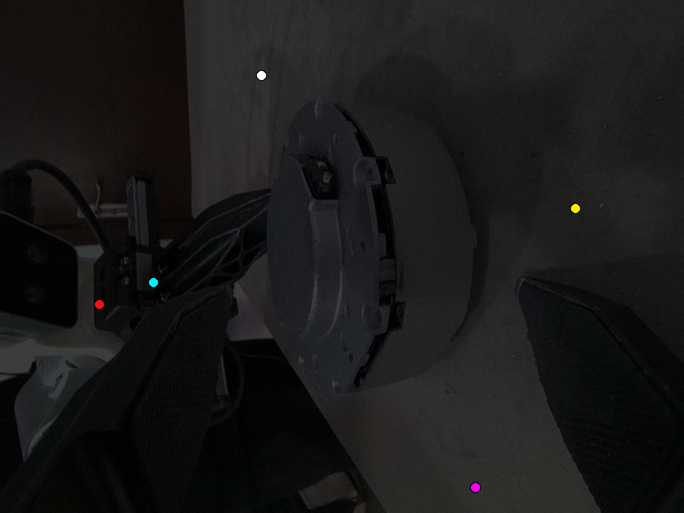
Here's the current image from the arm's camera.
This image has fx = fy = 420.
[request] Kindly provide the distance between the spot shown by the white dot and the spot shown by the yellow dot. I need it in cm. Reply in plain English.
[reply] I get 22.8 cm.
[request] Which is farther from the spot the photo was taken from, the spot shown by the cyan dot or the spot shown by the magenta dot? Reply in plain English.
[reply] That's the spot shown by the cyan dot.
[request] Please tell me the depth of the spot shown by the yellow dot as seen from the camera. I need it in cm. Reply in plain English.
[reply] It's 8.7 cm away.
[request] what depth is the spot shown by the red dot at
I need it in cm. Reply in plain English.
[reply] Close to 17.7 cm.
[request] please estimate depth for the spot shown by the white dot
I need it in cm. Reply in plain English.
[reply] About 26.5 cm.
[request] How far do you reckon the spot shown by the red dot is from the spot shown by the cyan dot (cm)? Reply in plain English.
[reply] Roughly 2.4 cm in a straight line.
